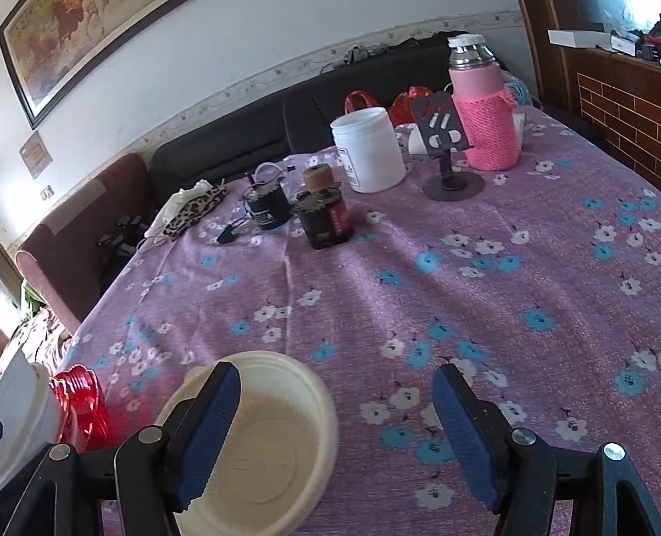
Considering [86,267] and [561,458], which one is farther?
[86,267]

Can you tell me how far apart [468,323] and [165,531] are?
242 millimetres

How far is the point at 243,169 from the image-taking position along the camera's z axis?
1.539m

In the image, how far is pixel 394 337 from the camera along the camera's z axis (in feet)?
0.858

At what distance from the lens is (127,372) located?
1.143 feet

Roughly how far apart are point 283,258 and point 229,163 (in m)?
1.307

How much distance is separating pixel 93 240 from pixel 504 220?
162.2 cm

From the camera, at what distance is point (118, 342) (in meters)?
0.405

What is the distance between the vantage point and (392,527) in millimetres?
149

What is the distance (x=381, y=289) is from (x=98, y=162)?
228.7 cm

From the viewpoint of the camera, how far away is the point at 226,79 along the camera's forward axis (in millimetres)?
1525

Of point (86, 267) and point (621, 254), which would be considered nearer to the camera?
point (621, 254)

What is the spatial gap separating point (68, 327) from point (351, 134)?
1550 mm

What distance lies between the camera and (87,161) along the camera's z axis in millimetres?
1766

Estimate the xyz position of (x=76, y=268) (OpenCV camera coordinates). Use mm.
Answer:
(-1124, -7, 1186)

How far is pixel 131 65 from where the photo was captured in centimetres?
141.8

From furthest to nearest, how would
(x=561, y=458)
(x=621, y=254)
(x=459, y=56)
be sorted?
(x=459, y=56) > (x=621, y=254) > (x=561, y=458)

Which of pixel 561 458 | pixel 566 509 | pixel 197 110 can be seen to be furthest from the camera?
pixel 197 110

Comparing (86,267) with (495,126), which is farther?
(86,267)

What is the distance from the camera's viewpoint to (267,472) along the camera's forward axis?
202mm

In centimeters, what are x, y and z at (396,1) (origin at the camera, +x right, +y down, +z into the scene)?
(31.7, -131.5, 125.4)

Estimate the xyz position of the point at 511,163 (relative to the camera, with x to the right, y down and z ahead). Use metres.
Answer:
(0.244, -0.143, 0.394)

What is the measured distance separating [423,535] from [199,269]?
449mm
